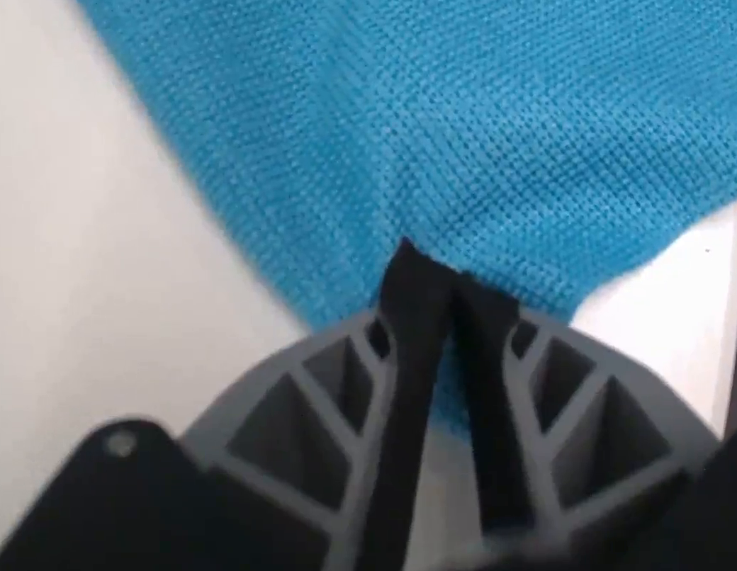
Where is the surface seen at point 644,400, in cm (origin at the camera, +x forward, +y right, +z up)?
(8.4, 3.3, -1.5)

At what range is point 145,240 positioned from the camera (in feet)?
0.427

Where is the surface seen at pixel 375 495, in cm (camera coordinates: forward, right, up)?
(8.2, 0.1, -2.4)

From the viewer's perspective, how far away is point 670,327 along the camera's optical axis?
0.119 meters

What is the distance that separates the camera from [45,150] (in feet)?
0.448

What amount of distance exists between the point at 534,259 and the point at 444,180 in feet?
0.072

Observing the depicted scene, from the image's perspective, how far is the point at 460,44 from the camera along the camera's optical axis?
13.2 cm

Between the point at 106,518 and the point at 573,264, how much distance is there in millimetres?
85

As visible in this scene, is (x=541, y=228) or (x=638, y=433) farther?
(x=541, y=228)

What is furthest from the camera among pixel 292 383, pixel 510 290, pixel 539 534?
pixel 510 290

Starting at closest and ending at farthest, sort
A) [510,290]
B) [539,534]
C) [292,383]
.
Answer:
[539,534] < [292,383] < [510,290]

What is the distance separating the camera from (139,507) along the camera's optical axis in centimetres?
7.3

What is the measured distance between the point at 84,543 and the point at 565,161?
0.315 feet

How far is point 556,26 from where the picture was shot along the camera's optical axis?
0.133 metres

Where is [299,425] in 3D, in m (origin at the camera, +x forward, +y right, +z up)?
(0.096, -0.009, -0.019)

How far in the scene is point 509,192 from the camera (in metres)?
0.125

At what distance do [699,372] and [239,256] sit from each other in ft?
0.277

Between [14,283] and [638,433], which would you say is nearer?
[638,433]

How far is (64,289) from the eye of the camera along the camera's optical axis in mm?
128

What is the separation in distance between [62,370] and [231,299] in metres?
0.031

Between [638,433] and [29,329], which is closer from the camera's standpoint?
[638,433]

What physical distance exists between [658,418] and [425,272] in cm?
4.9

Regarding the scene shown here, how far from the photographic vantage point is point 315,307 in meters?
0.126
